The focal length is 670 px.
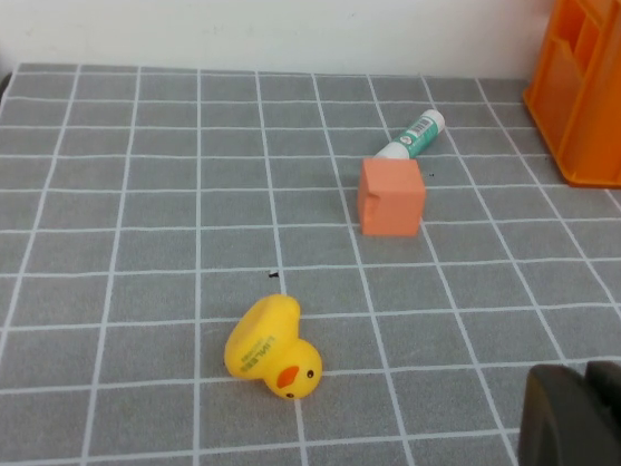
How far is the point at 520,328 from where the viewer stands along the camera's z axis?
1.268 feet

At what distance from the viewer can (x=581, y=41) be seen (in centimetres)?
49.3

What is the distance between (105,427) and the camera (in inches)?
12.55

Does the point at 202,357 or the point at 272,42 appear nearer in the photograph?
the point at 202,357

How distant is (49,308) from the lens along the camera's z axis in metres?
0.373

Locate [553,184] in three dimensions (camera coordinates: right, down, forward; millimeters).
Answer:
(181, -36, 504)

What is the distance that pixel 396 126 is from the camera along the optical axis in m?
0.552

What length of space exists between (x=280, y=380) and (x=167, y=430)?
58 millimetres

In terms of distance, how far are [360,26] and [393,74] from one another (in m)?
0.055

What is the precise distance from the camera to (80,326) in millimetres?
365

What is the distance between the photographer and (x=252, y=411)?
1.086 ft

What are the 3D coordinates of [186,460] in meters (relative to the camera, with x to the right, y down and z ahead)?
(-0.057, 0.104, 0.308)

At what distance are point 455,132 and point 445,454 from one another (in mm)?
304

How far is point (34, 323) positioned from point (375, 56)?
0.386m

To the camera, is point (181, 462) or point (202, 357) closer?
point (181, 462)

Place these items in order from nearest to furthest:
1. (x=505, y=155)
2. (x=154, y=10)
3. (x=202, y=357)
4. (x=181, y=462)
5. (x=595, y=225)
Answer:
(x=181, y=462) < (x=202, y=357) < (x=595, y=225) < (x=505, y=155) < (x=154, y=10)

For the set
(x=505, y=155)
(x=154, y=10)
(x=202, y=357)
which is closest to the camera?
(x=202, y=357)

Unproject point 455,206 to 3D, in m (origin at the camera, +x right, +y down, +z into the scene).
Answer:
(0.102, -0.018, 0.473)

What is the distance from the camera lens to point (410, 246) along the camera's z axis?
43.6cm

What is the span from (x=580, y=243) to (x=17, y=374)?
35.1cm

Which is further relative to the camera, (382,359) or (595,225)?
(595,225)

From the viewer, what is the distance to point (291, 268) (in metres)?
0.411

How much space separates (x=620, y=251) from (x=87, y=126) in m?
0.392
